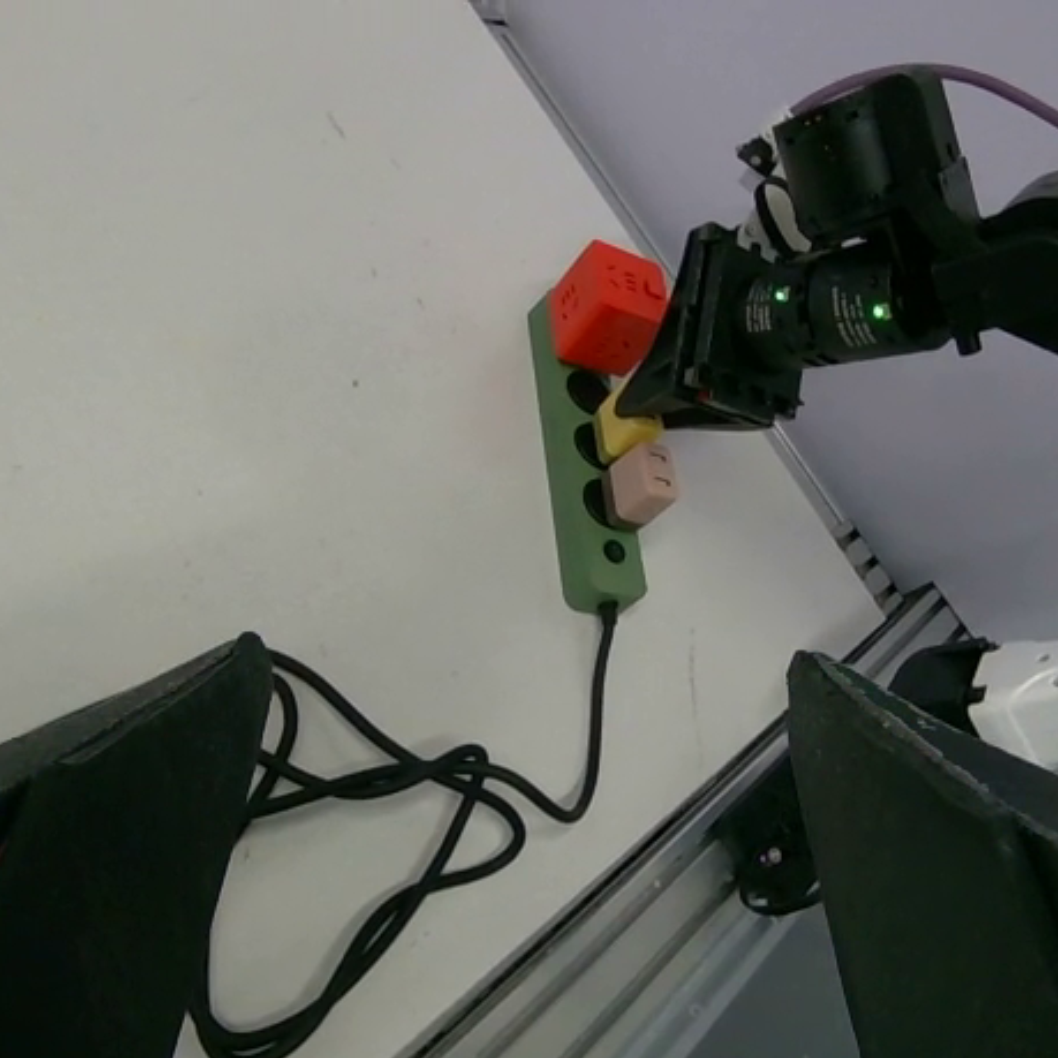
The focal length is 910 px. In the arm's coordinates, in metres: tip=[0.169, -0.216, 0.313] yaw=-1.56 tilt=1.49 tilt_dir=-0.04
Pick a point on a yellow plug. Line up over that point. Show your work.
Yellow plug: pixel (618, 436)
Where the gripper would land: (136, 945)
Gap right in the image ≈ 0.196 m
Gap up in the image ≈ 0.316 m
Image right, in the arm's axes = (cos(yaw), sin(yaw)) = (cos(-1.56), sin(-1.56)) = (0.011, -1.000)
Image up, in the arm's axes = (-sin(yaw), cos(yaw)) = (1.000, 0.011)
Move = gap right × image right + gap up × image up = 0.196 × (0.011, -1.000) + 0.316 × (1.000, 0.011) = (0.318, -0.193) m
New position = tip + move = (0.169, -0.216) + (0.318, -0.193) = (0.487, -0.409) m
Length of the move = √(0.318² + (-0.193)²) = 0.372 m
Lined up already (within 0.02 m)? 0.372 ≥ 0.02, so no
